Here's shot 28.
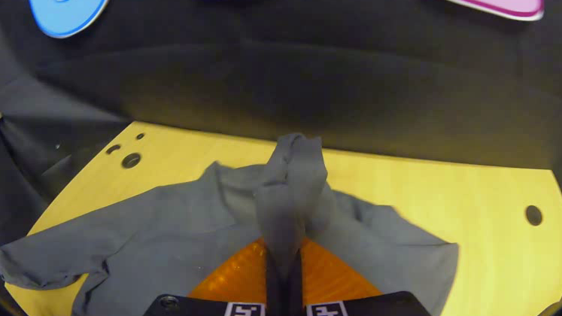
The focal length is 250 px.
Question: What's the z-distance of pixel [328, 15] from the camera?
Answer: 7.6 in

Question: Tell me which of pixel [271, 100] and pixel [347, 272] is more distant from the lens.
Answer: pixel [271, 100]

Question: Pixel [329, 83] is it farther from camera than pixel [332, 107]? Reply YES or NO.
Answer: NO

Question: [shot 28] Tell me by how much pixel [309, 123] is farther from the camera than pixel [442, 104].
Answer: 4.9 in

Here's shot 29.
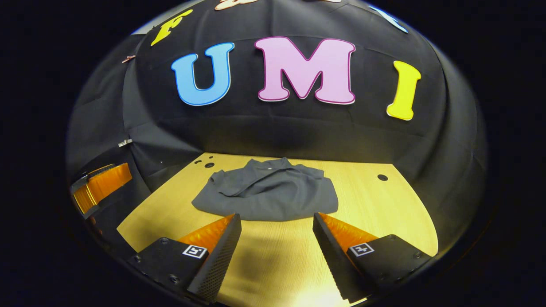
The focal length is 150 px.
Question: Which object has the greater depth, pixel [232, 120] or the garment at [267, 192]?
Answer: pixel [232, 120]

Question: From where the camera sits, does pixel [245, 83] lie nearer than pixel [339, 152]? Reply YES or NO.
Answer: YES

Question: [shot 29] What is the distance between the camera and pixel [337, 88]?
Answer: 16.3 in

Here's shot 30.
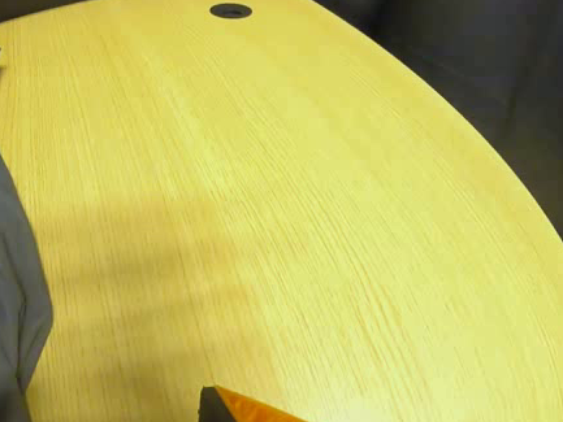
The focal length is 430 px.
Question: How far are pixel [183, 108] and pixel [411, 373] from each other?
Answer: 11.2 in

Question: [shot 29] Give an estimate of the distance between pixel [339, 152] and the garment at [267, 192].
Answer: 15.4 in

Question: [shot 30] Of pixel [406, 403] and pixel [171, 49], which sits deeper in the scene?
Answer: pixel [171, 49]

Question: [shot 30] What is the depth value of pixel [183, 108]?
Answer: 13.4 in

